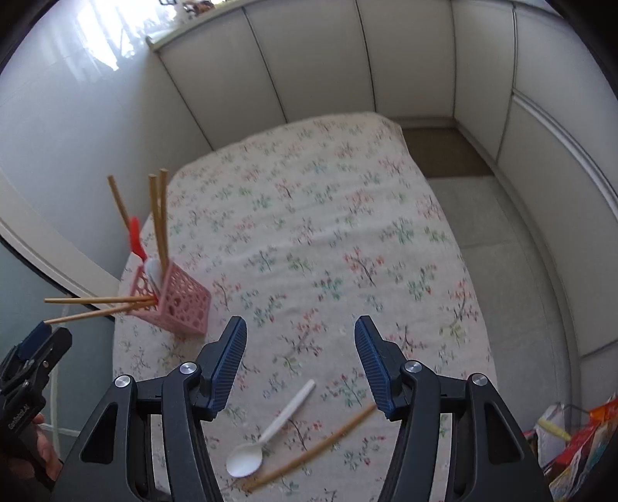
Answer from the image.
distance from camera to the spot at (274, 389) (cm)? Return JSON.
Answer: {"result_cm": 25.3}
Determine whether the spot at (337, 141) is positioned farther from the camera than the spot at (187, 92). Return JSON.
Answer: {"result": false}
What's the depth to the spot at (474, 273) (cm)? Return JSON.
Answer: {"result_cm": 55.4}
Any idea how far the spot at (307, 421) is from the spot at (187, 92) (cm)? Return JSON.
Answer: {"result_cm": 118.7}
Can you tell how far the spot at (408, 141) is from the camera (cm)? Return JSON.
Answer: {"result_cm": 90.9}
